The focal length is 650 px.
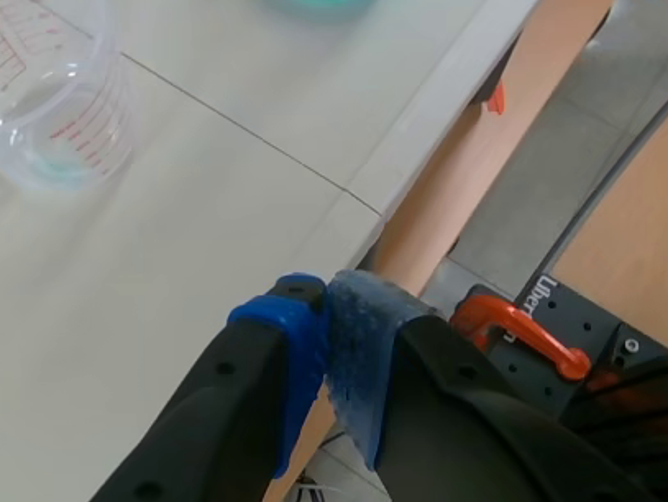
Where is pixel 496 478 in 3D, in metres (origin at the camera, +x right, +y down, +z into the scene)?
(0.019, 0.026, 0.076)

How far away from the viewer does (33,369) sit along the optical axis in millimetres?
280

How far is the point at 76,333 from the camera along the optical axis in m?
0.286

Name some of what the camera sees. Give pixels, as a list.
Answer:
- empty beaker [9,64]

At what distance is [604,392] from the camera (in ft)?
1.439

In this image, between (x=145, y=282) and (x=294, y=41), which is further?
(x=294, y=41)

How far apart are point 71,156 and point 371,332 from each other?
8.39 inches

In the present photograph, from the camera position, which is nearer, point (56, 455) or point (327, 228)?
point (56, 455)

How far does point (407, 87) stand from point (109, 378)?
0.671 ft

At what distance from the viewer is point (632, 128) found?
4.755 feet

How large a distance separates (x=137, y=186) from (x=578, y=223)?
383 mm

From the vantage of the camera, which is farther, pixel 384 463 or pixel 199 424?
pixel 384 463

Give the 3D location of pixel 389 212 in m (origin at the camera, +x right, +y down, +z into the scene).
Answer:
(0.027, -0.019, 0.326)

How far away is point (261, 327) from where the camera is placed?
10.2 cm

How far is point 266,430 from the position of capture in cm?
9.7

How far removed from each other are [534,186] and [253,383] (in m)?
1.382

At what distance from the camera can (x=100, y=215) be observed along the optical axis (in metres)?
0.307

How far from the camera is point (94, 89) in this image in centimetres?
26.3
